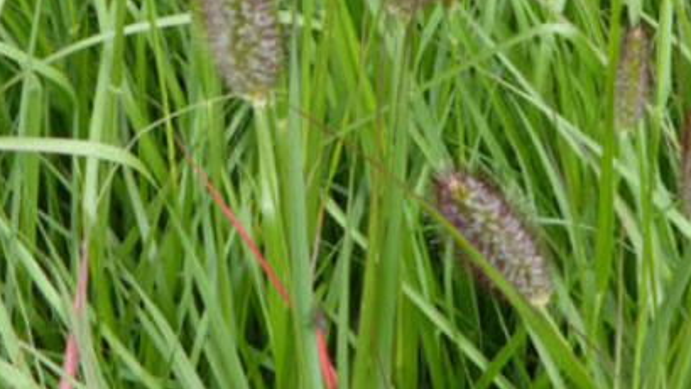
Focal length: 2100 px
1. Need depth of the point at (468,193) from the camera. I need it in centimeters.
54.1 cm
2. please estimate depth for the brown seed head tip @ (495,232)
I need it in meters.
0.543 m
